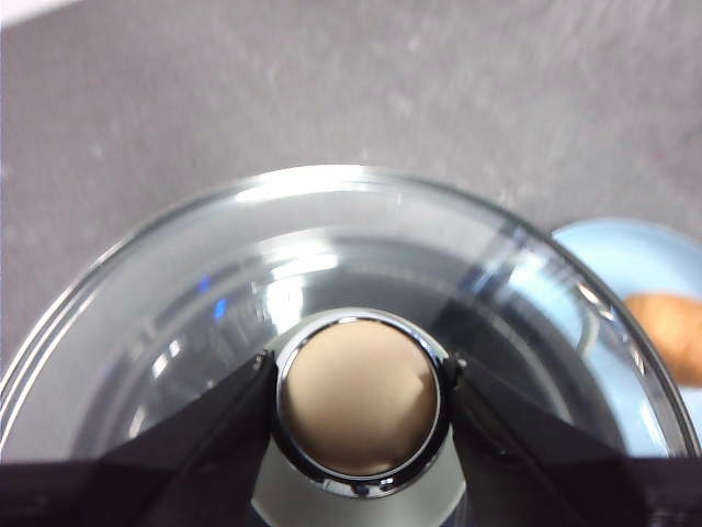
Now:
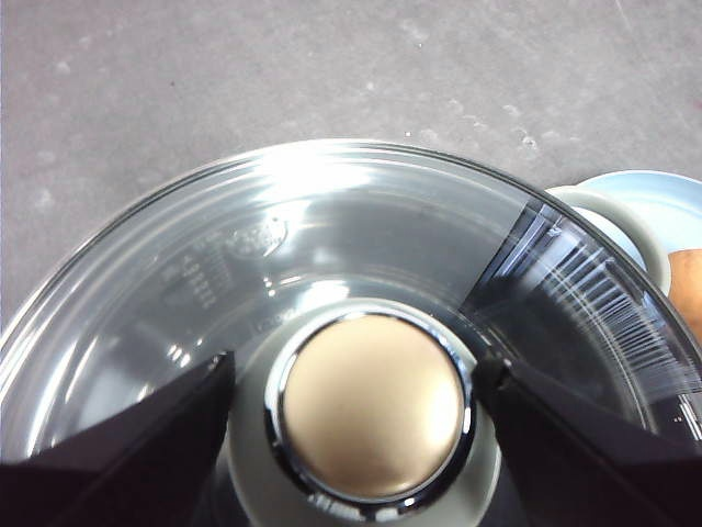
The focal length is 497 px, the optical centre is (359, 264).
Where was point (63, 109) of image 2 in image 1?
[101, 192]
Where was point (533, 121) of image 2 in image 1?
[509, 178]
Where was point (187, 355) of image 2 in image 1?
hidden
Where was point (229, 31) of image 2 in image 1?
[240, 113]
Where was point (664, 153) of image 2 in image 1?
[627, 201]
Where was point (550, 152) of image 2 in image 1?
[525, 205]
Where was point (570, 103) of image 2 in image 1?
[542, 161]
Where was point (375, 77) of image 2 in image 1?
[369, 147]
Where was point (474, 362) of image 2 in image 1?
moved
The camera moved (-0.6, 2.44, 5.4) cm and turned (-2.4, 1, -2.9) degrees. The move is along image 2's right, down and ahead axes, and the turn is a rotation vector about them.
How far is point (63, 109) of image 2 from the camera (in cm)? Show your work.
Same point in image 1: (101, 192)
Lens distortion: small
With the camera's turn undone = (101, 192) rotated by (2.4, -1, 2.9) degrees = (92, 156)
Shift in y = 156 - 109 = 47 px
Pixels from centre = 156 - 264 = -108 px
Depth = (focal length · move down - pixels from centre · move ahead) / shift = (497 · 2.44 - (-108) · 5.4) / 47 = (1212.68 - (-583.2)) / 47 = 1795.88 / 47 = 38.2 cm
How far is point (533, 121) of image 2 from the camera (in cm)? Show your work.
Same point in image 1: (509, 178)
Lens distortion: small
With the camera's turn undone = (509, 178) rotated by (2.4, -1, 2.9) degrees = (505, 164)
Shift in y = 164 - 121 = 43 px
Pixels from centre = 164 - 264 = -100 px
Depth = (focal length · move down - pixels from centre · move ahead) / shift = (497 · 2.44 - (-100) · 5.4) / 43 = (1212.68 - (-540)) / 43 = 1752.68 / 43 = 40.8 cm
